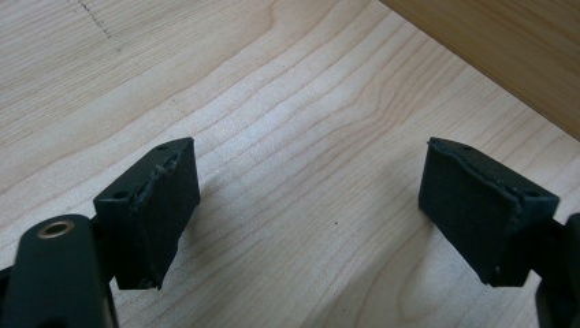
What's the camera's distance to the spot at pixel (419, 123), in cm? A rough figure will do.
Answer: ~12 cm
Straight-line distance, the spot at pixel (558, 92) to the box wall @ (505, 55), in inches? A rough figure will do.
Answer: ~1 in
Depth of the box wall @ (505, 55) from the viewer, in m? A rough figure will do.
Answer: ~0.11 m
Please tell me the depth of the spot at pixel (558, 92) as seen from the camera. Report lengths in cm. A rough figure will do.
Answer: ~11 cm
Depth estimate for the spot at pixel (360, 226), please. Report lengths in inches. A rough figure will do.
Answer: ~4 in
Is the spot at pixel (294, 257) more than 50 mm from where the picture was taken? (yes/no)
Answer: yes
